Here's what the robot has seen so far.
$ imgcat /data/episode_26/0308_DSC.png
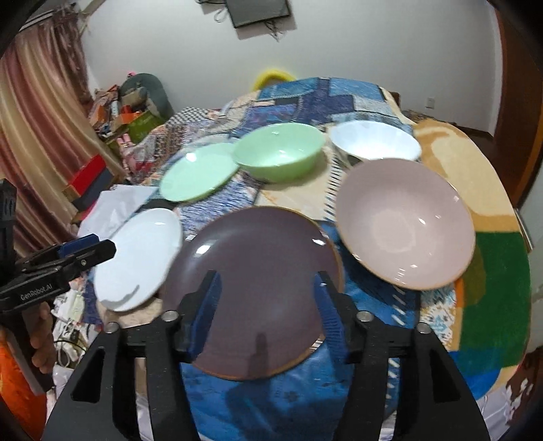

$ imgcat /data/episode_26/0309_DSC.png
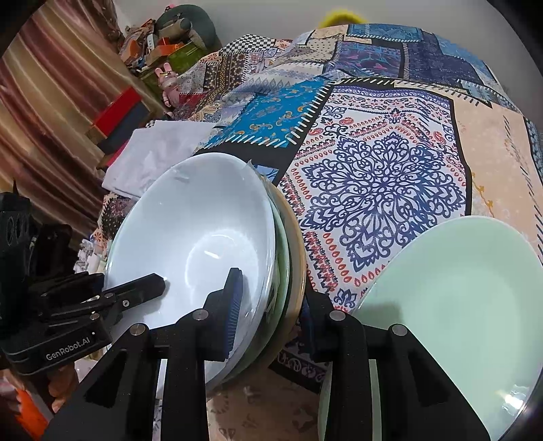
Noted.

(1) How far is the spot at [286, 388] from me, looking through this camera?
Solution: 10.3 cm
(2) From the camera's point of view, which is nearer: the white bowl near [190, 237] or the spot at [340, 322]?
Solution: The spot at [340, 322]
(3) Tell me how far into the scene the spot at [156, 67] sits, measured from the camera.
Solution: 95.6 cm
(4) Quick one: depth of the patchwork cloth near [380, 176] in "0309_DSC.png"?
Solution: 15.2 cm
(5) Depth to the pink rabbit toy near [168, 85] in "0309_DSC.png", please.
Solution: 67.8 cm
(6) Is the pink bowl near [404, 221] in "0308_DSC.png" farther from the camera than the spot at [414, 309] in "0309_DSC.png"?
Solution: Yep
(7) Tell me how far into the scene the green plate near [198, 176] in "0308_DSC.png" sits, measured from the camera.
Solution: 40.9 cm
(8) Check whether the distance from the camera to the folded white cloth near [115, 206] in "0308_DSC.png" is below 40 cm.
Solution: Nope
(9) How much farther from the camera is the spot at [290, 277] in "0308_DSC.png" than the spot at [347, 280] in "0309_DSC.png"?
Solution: 7.1 cm
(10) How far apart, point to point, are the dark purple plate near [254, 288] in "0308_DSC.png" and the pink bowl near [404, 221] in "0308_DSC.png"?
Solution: 18.8 cm
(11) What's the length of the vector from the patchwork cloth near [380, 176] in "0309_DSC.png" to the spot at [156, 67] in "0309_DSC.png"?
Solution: 152.6 cm
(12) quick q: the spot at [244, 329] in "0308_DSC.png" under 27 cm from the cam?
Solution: Yep
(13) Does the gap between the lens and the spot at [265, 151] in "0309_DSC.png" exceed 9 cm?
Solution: Yep
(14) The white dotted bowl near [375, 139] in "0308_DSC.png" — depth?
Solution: 30.8 cm
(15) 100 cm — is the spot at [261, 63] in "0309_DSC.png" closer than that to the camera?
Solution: Yep
